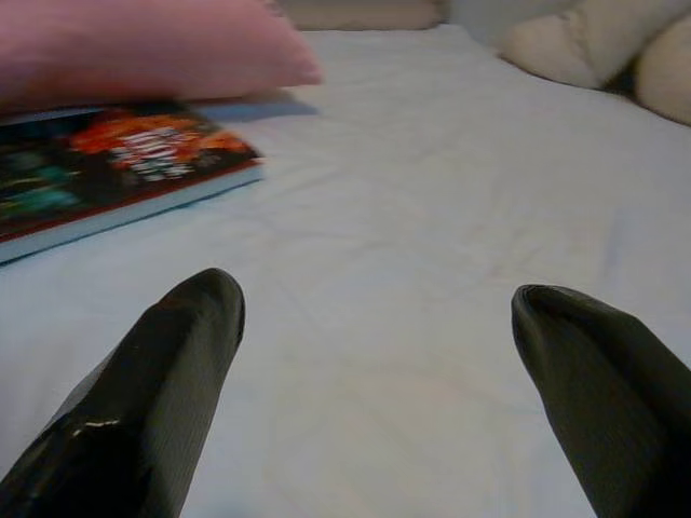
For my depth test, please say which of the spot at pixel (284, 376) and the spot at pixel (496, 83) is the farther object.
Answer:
the spot at pixel (496, 83)
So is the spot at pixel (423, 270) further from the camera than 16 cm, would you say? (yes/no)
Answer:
yes
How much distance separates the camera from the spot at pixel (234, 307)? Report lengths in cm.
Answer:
~10.0 cm
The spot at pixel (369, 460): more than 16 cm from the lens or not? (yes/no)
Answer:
yes
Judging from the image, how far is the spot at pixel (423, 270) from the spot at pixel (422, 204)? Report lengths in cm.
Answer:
~9.7 cm
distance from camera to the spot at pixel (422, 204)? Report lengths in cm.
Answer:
~39.3 cm
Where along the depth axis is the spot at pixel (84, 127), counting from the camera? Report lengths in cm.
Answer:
~36.2 cm
